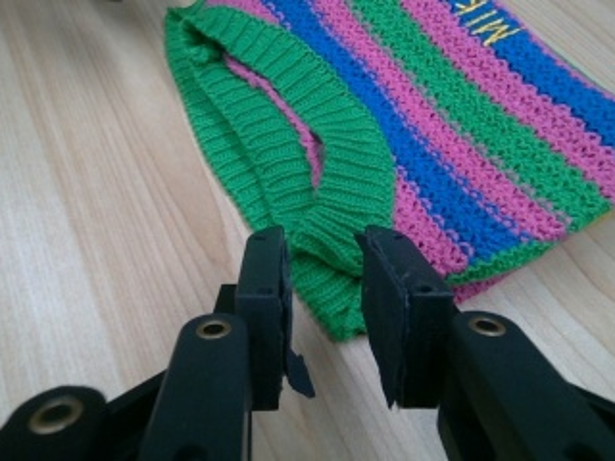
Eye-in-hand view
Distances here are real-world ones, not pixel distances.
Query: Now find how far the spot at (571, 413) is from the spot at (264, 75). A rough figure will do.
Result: Around 14 cm
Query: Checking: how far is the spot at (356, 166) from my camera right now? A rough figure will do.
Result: Around 14 cm
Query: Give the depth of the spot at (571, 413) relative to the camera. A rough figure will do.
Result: Around 5 cm
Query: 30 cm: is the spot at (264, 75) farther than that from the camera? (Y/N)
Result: N
